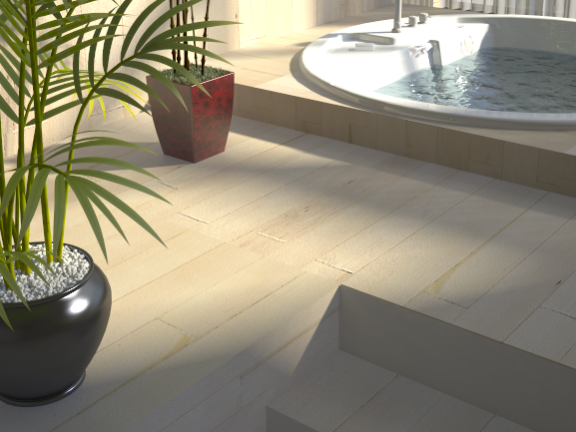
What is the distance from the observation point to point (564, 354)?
180 centimetres

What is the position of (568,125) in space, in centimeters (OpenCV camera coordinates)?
(84, -27, 264)

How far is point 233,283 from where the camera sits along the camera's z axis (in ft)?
6.82

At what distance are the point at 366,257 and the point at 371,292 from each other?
0.56 feet

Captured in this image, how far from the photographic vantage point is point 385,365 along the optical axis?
2063mm

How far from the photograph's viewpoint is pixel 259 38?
12.3ft

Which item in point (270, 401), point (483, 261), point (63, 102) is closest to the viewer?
point (270, 401)

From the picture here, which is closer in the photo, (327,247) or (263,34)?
(327,247)

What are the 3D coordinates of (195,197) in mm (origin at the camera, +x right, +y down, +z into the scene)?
(-267, -55, 2547)

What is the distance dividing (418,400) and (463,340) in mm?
171

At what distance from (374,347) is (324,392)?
0.54 ft

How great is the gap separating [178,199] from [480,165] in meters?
0.91

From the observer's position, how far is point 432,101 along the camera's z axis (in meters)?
3.30

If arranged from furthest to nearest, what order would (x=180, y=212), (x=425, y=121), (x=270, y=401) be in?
(x=425, y=121) → (x=180, y=212) → (x=270, y=401)

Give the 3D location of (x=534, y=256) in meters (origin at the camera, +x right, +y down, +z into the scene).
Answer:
(0.60, 0.10, 2.19)

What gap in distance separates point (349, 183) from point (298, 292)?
67 cm

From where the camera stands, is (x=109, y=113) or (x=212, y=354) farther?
(x=109, y=113)

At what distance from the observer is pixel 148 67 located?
148 centimetres

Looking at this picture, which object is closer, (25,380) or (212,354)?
(25,380)

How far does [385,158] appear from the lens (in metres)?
2.81

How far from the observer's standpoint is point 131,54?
3.20 metres

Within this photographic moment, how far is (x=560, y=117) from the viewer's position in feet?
8.76

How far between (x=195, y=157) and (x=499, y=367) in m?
1.27
